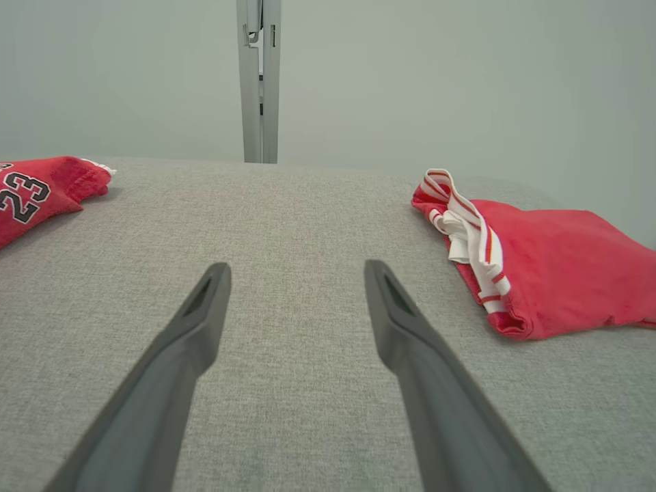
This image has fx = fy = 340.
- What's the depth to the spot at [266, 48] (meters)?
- I'd estimate 0.612m.
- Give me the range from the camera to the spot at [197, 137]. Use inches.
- Roughly 27.2in.
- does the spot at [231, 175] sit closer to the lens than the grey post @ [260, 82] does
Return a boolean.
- True
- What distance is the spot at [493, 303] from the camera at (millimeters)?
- It's about 235mm away.
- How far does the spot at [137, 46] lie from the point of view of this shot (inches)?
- Roughly 23.0in.
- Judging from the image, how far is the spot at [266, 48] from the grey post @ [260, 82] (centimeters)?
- My estimate is 6.1cm.
